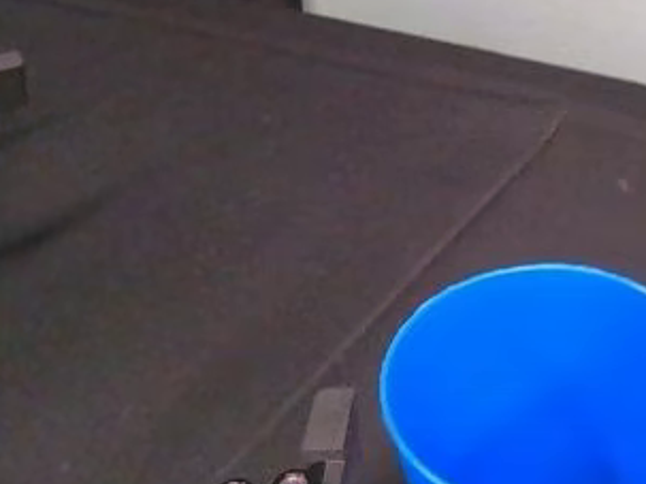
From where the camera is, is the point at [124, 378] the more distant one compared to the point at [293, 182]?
Nope
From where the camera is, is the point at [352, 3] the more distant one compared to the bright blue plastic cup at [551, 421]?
Yep
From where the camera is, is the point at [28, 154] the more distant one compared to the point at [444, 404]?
Yep
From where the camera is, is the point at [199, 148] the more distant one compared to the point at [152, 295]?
Yep
